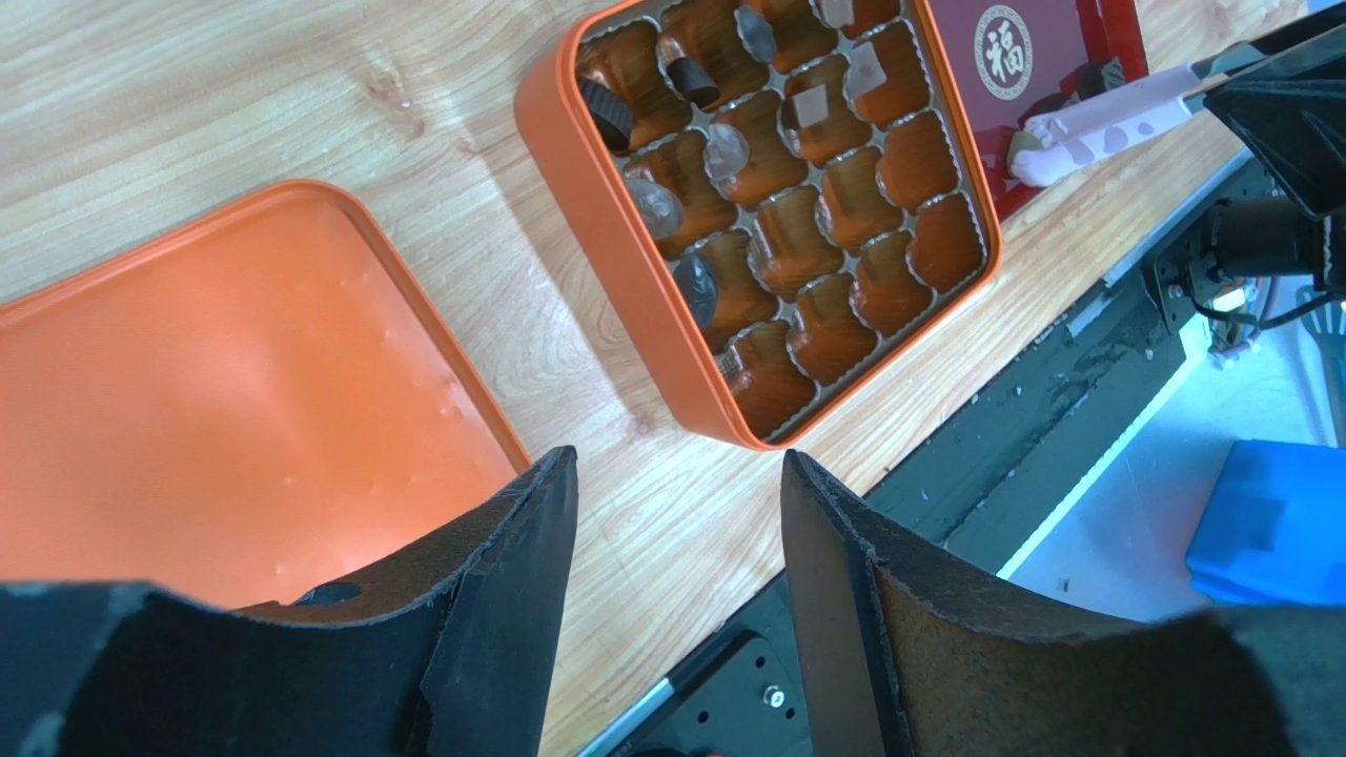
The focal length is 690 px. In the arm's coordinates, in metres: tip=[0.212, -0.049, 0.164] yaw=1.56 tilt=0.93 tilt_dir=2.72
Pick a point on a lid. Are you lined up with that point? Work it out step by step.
Lid: at (255, 429)
Where the gripper would land if lowered straight down: (503, 410)
Error right in the picture ~ -0.090 m
Error up in the picture ~ -0.004 m
Picture right, in the arm's axes = (cos(yaw), sin(yaw)) = (cos(1.56), sin(1.56)) = (0.011, 1.000)
Picture up, in the arm's axes = (-sin(yaw), cos(yaw)) = (-1.000, 0.011)
Move = error right * picture right + error up * picture up = -0.090 * (0.011, 1.000) + (-0.004) * (-1.000, 0.011) = (0.003, -0.090) m
Goal = tip + move = (0.212, -0.049) + (0.003, -0.090) = (0.215, -0.139) m
Distance to move = sqrt(0.003**2 + (-0.090)**2) = 0.090 m
Lined up (within 0.02 m)? 0.090 >= 0.02, so no
